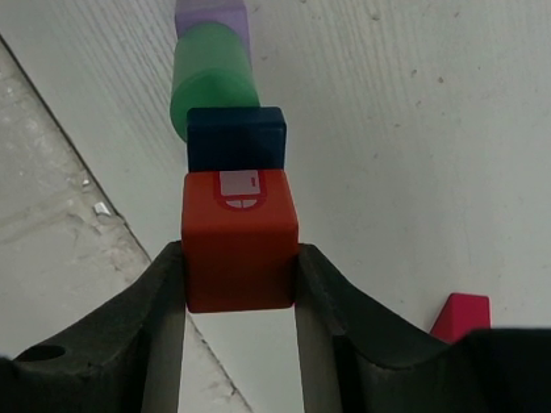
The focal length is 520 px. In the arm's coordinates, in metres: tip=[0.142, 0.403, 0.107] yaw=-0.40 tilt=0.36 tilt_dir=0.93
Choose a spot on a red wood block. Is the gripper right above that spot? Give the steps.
Red wood block: pixel (237, 217)
Where the gripper would land: (244, 241)
Error right in the picture ≈ -0.002 m
Error up in the picture ≈ 0.015 m
Picture right, in the arm's axes = (cos(yaw), sin(yaw)) = (cos(-0.40), sin(-0.40)) = (0.921, -0.389)
Picture up, in the arm's axes = (-sin(yaw), cos(yaw)) = (0.389, 0.921)
Move = error right * picture right + error up * picture up = -0.002 * (0.921, -0.389) + 0.015 * (0.389, 0.921) = (0.004, 0.015) m
New position = tip + move = (0.142, 0.403) + (0.004, 0.015) = (0.146, 0.418) m
Length of the move = sqrt(0.004^2 + 0.015^2) = 0.016 m
Lined up (within 0.02 m)? 0.016 < 0.02, so yes
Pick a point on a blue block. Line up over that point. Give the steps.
Blue block: pixel (229, 138)
Where the gripper would land: (244, 241)
Error right in the picture ≈ -0.002 m
Error up in the picture ≈ 0.023 m
Picture right, in the arm's axes = (cos(yaw), sin(yaw)) = (cos(-0.40), sin(-0.40)) = (0.921, -0.389)
Picture up, in the arm's axes = (-sin(yaw), cos(yaw)) = (0.389, 0.921)
Move = error right * picture right + error up * picture up = -0.002 * (0.921, -0.389) + 0.023 * (0.389, 0.921) = (0.007, 0.022) m
New position = tip + move = (0.142, 0.403) + (0.007, 0.022) = (0.149, 0.425) m
Length of the move = sqrt(0.007^2 + 0.022^2) = 0.023 m
Lined up to begin with (within 0.02 m)? 0.023 >= 0.02, so no
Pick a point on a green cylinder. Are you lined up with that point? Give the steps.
Green cylinder: pixel (211, 72)
Where the gripper would land: (244, 241)
Error right in the picture ≈ -0.007 m
Error up in the picture ≈ 0.038 m
Picture right, in the arm's axes = (cos(yaw), sin(yaw)) = (cos(-0.40), sin(-0.40)) = (0.921, -0.389)
Picture up, in the arm's axes = (-sin(yaw), cos(yaw)) = (0.389, 0.921)
Move = error right * picture right + error up * picture up = -0.007 * (0.921, -0.389) + 0.038 * (0.389, 0.921) = (0.008, 0.038) m
New position = tip + move = (0.142, 0.403) + (0.008, 0.038) = (0.150, 0.441) m
Length of the move = sqrt(0.008^2 + 0.038^2) = 0.039 m
Lined up (within 0.02 m)? 0.039 >= 0.02, so no
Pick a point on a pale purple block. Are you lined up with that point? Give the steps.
Pale purple block: pixel (226, 9)
Where the gripper would land: (244, 241)
Error right in the picture ≈ 0.001 m
Error up in the picture ≈ 0.045 m
Picture right, in the arm's axes = (cos(yaw), sin(yaw)) = (cos(-0.40), sin(-0.40)) = (0.921, -0.389)
Picture up, in the arm's axes = (-sin(yaw), cos(yaw)) = (0.389, 0.921)
Move = error right * picture right + error up * picture up = 0.001 * (0.921, -0.389) + 0.045 * (0.389, 0.921) = (0.018, 0.041) m
New position = tip + move = (0.142, 0.403) + (0.018, 0.041) = (0.160, 0.444) m
Length of the move = sqrt(0.018^2 + 0.041^2) = 0.045 m
Lined up (within 0.02 m)? 0.045 >= 0.02, so no
